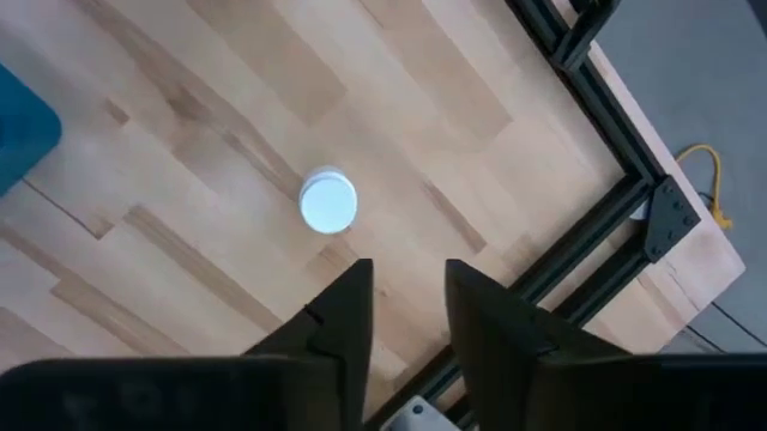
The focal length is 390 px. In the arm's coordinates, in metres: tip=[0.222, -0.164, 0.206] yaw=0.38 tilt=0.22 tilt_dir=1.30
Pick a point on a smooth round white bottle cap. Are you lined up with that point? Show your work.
Smooth round white bottle cap: pixel (328, 193)
Going straight down, the gripper lands at: (358, 185)
Offset right in the picture: about -0.025 m
Offset up in the picture: about 0.005 m, after correcting for the viewing angle (in raw pixels, the point is below the landing spot)
Picture right, in the arm's axes = (cos(yaw), sin(yaw)) = (cos(0.38), sin(0.38)) = (0.929, 0.371)
Picture up, in the arm's axes = (-sin(yaw), cos(yaw)) = (-0.371, 0.929)
Move = offset right * picture right + offset up * picture up = -0.025 * (0.929, 0.371) + 0.005 * (-0.371, 0.929) = (-0.025, -0.005) m
New position = tip + move = (0.222, -0.164) + (-0.025, -0.005) = (0.197, -0.169) m
Length of the move = sqrt((-0.025)^2 + (-0.005)^2) = 0.025 m
Lined up (within 0.02 m)? 0.025 >= 0.02, so no
